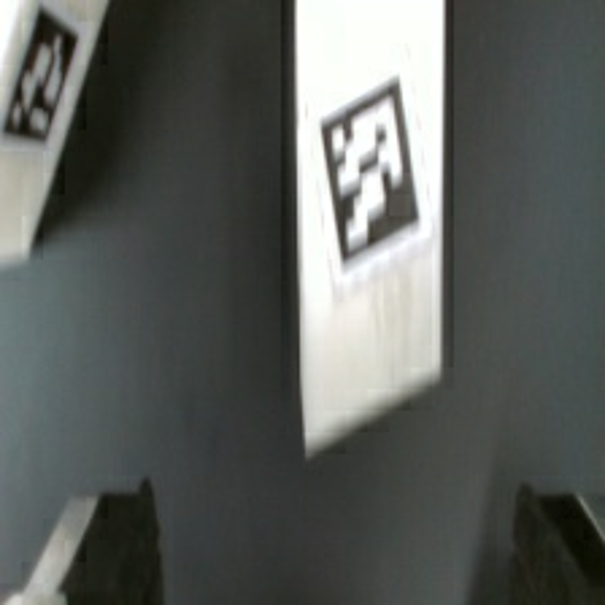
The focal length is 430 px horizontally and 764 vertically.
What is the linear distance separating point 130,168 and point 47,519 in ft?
0.23

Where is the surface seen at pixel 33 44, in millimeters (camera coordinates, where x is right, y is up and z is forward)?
(-67, 35, 105)

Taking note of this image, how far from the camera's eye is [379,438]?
0.14 m

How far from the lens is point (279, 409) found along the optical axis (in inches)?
5.53

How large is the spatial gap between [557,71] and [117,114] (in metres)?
0.14

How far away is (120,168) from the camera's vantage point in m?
0.13

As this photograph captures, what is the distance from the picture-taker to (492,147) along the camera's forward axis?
5.44 inches

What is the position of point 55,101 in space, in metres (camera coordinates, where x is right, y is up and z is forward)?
(-0.071, 0.031, 0.120)

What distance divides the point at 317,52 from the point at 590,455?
12.4 centimetres

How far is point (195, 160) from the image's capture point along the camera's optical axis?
5.27 inches

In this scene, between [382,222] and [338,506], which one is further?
[338,506]

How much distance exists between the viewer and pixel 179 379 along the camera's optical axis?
0.454ft

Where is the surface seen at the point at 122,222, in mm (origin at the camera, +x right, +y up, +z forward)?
(-58, 13, 134)

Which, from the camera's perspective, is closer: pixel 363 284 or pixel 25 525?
pixel 363 284

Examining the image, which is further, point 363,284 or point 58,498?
point 58,498

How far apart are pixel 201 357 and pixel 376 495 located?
0.06 m

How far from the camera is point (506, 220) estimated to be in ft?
0.46

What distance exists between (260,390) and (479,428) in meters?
0.07

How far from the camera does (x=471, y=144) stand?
138mm

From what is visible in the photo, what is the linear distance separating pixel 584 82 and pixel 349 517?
0.364 feet

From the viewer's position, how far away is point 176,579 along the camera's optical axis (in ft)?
0.47
